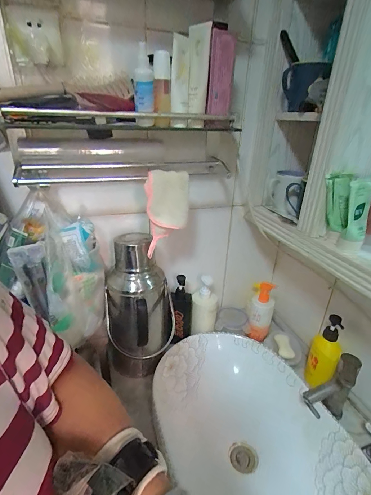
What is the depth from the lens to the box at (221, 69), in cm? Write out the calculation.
Opposite edges: (224, 23), (217, 128)
True size across the view ~ 21.7 cm
Apparent size = sqrt((224 - 217)**2 + (128 - 23)**2) = 105 px
Focal length ~ 280 px
Distance = focal length * true size / apparent size = 280 * 21.7 / 105 = 57.9 cm
